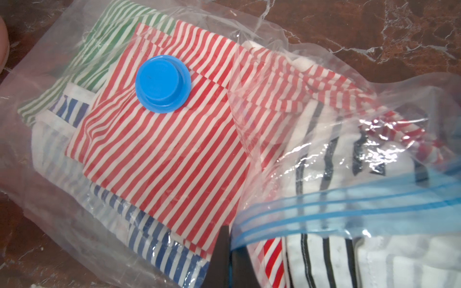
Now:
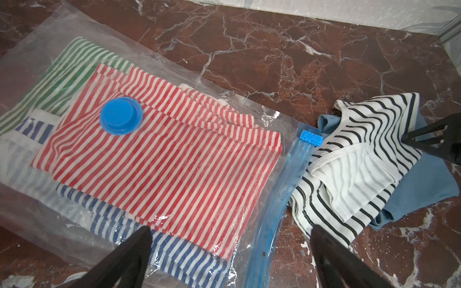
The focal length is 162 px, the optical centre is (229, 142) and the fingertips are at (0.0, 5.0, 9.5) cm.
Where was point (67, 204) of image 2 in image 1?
[103, 207]
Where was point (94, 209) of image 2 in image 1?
[132, 219]
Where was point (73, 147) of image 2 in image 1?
[108, 133]
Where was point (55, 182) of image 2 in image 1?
[88, 178]
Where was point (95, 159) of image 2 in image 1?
[133, 149]
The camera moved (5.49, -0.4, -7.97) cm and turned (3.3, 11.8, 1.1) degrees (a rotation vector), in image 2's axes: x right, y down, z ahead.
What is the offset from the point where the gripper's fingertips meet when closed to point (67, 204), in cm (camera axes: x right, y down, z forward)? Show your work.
Match in image 1: (103, 207)
Lens distortion: small
Without the rotation = (103, 207) rotated by (-3.3, -11.8, -1.1) degrees = (35, 238)
Parallax in y = 238 − 204 = 34 px
Pixels from centre = 238 − 142 = 96 px
Depth = (focal length × move down − pixels from centre × move ahead) / parallax = (162 × (-0.4) − 96 × (-7.97)) / 34 = (-64.8 − (-765.12)) / 34 = 700.32 / 34 = 20.6 cm
Right of the camera ≈ -20.7 cm
Down from the camera ≈ 7.4 cm
Offset = (right, down, depth) − fingertips = (-20.7, 7.4, 20.6) − (0.0, 5.0, 9.5) = (-20.7, 2.4, 11.1) cm
Between the fingers? no
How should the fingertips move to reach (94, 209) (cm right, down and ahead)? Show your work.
Match in image 1: (132, 219)
Lens distortion: small
Without the rotation = (132, 219) rotated by (-3.3, -11.8, -1.1) degrees = (77, 248)
Parallax in y = 248 − 209 = 39 px
Pixels from centre = 248 − 142 = 106 px
Depth = (focal length × move down − pixels from centre × move ahead) / parallax = (162 × (-0.4) − 106 × (-7.97)) / 39 = (-64.8 − (-844.82)) / 39 = 780.02 / 39 = 20.0 cm
Right of the camera ≈ -16.7 cm
Down from the camera ≈ 7.7 cm
Offset = (right, down, depth) − fingertips = (-16.7, 7.7, 20.0) − (0.0, 5.0, 9.5) = (-16.7, 2.7, 10.5) cm
Between the fingers? no
